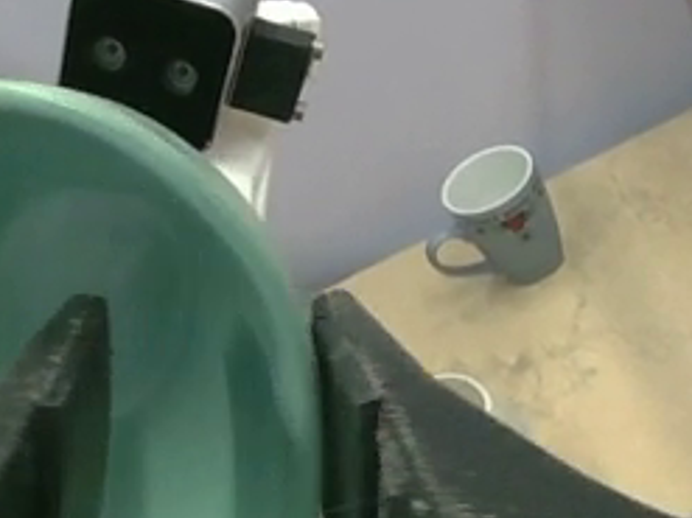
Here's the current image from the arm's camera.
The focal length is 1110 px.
Input: Where would you grab the cup, its left or right side, to pull it out toward the nearest side edge of the image?
Output: right
Input: Of the right or left border of the picture, which does the cup sit away from?
Output: left
